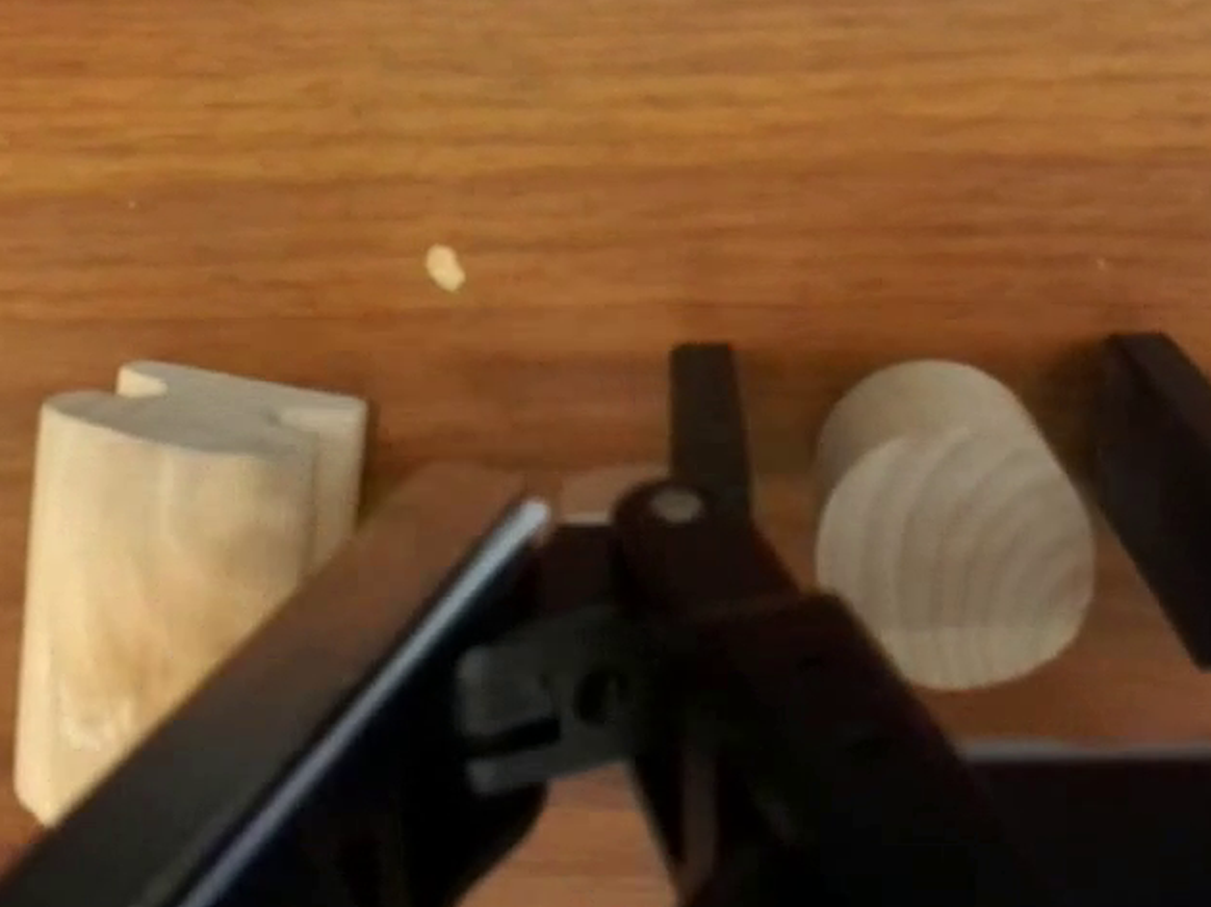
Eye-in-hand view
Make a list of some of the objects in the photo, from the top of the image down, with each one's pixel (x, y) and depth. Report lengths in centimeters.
1. wooden cylinder: [176, 509], 14.7 cm
2. wooden cylinder: [953, 530], 14.6 cm

